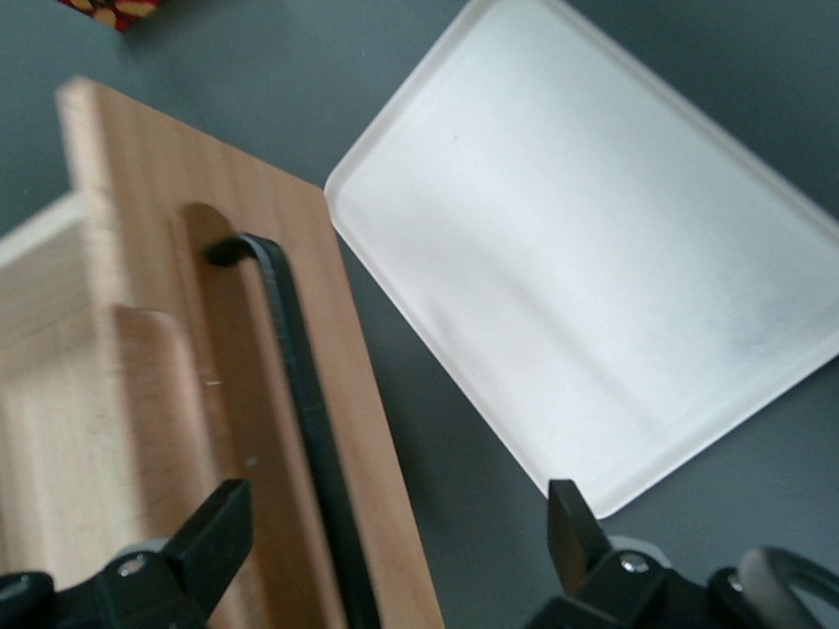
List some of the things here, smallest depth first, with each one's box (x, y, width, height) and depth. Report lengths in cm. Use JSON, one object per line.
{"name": "wooden drawer", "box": [0, 80, 442, 548], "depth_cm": 17.3}
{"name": "white plastic tray", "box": [326, 0, 513, 516], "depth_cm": 39.7}

